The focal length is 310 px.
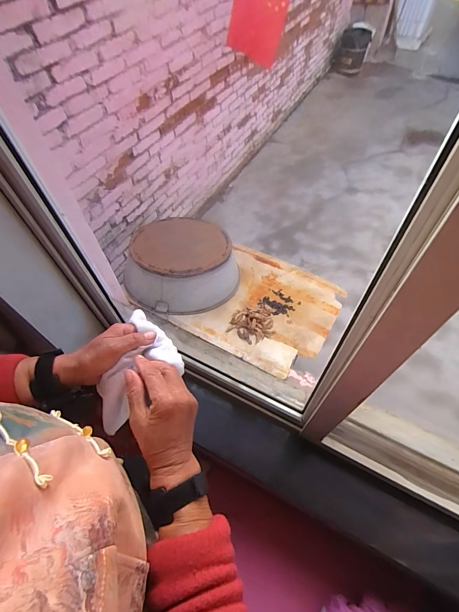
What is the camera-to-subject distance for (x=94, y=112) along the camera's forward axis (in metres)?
1.277

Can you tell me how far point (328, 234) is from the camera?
7.510ft

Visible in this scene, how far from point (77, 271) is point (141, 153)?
1097mm

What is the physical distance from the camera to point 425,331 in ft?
1.039

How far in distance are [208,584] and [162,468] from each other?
10.9 centimetres

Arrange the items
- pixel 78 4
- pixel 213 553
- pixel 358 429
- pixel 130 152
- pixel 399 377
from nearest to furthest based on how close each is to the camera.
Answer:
pixel 213 553 < pixel 358 429 < pixel 78 4 < pixel 130 152 < pixel 399 377

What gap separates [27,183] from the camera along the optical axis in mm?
608

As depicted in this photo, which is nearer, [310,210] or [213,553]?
[213,553]

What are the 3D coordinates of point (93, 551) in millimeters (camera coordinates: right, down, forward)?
(-86, 156, 196)

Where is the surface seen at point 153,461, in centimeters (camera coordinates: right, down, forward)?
(-8.3, 17.1, 33.9)

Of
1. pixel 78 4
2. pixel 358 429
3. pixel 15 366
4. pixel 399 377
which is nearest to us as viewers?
pixel 15 366

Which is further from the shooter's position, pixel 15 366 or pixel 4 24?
pixel 4 24

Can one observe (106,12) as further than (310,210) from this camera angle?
No

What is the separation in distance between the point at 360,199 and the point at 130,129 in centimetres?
184.6

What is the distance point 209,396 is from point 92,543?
2.571 ft

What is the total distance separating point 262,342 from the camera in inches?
42.97

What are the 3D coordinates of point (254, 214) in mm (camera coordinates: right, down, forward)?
(212, -780, 2622)

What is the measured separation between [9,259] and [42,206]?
0.160m

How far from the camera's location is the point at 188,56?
1624 mm

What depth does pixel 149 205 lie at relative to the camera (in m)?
1.830

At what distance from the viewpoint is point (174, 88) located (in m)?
1.631

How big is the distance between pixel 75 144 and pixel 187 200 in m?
0.964

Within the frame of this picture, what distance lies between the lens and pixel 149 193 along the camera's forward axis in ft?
5.857
